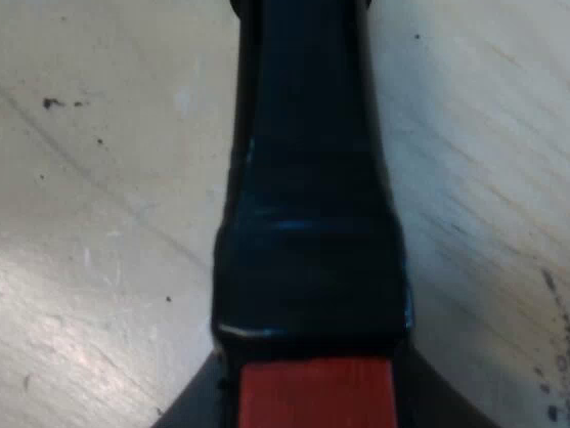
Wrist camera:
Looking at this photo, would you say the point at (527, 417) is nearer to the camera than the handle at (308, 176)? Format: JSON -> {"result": false}
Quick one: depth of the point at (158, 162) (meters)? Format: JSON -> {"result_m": 0.141}
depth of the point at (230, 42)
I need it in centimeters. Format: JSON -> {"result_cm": 14.5}
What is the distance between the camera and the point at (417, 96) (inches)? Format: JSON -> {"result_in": 5.5}
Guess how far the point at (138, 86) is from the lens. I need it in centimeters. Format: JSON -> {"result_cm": 14.5}
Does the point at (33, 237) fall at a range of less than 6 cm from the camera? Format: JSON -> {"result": false}
